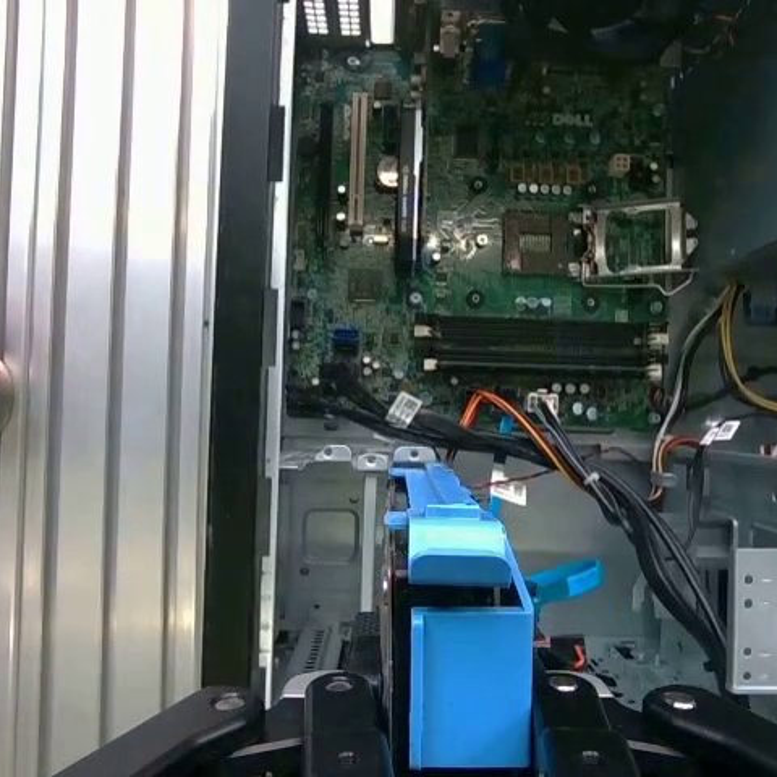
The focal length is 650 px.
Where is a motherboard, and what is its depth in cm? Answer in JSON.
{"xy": [486, 217], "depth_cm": 41.7}
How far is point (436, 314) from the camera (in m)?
0.400
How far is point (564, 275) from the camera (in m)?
0.416
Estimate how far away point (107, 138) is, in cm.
43.4
